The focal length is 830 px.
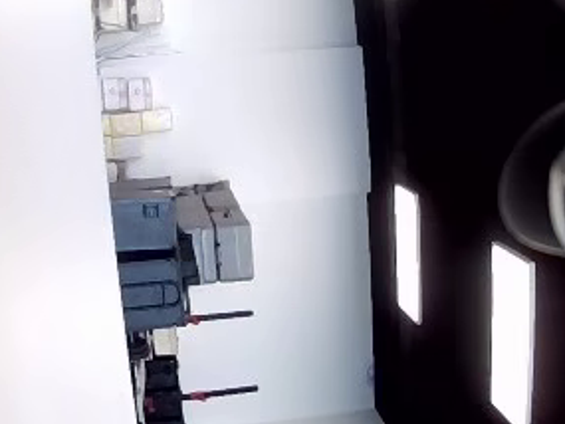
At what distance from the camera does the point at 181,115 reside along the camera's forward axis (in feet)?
13.566

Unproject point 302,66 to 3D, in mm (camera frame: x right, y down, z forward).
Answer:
(105, -742, 4204)

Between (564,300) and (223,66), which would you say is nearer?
(564,300)

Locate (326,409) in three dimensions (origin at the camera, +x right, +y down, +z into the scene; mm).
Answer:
(259, 1133, 4685)

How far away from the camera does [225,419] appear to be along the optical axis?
4.610m

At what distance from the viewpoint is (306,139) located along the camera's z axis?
14.092 ft

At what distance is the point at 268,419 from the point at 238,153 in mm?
1529

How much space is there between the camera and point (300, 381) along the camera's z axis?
4609 mm

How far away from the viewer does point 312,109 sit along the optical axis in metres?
4.265

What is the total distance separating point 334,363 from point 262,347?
427 mm

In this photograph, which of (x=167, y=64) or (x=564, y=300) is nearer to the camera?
(x=564, y=300)

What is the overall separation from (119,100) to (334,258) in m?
1.412

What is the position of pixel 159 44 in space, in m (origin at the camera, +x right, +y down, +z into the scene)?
(-0.608, -0.837, 4.065)

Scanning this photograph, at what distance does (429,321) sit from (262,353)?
1.060 metres

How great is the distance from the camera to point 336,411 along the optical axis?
4706 mm

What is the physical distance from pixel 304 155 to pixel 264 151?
210mm

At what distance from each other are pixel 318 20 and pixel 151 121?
0.999 m

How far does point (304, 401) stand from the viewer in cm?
464.1

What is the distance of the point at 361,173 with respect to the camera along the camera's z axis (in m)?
4.394

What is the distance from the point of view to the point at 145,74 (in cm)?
405.9
